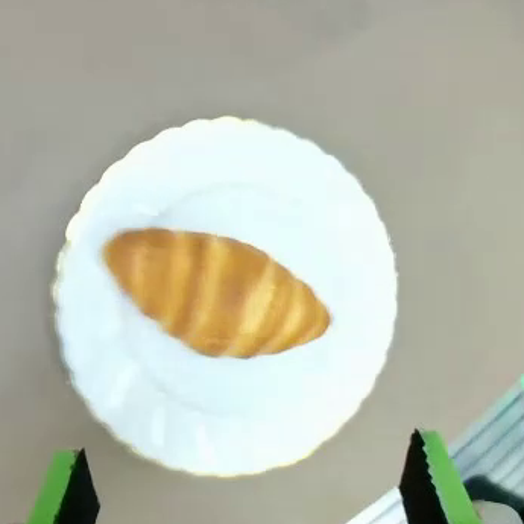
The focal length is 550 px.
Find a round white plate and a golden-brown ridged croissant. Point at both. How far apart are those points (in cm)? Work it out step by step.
Round white plate: at (327, 377), depth ~ 36.2 cm
Golden-brown ridged croissant: at (216, 293), depth ~ 30.6 cm
Gap across the image ~ 9.3 cm
Depth gap = 36.2 - 30.6 = 5.6 cm
Distance = sqrt(gap across the image**2 + depth gap**2) = sqrt(9.3**2 + 5.6**2) = 10.9 cm
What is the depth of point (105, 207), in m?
0.314
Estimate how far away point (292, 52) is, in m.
0.350
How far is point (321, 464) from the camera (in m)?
0.381
